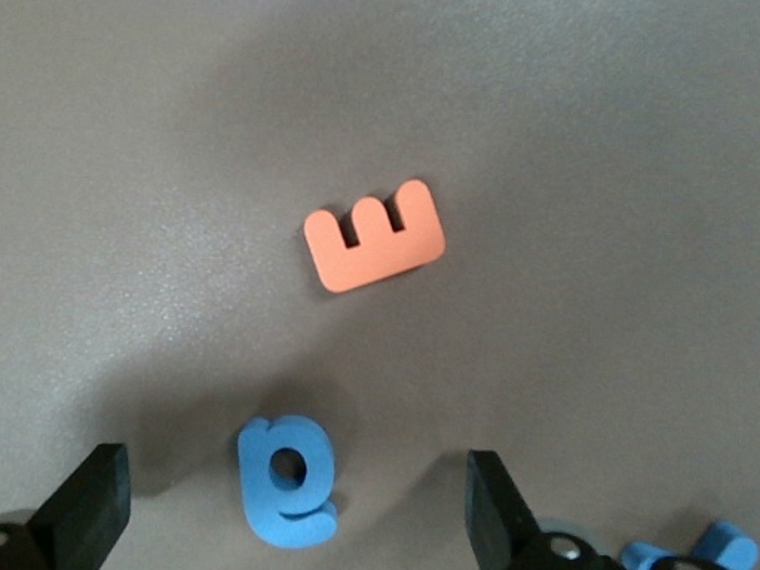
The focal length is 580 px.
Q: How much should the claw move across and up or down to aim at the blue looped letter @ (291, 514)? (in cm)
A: left: 0.1cm, then down: 0.3cm
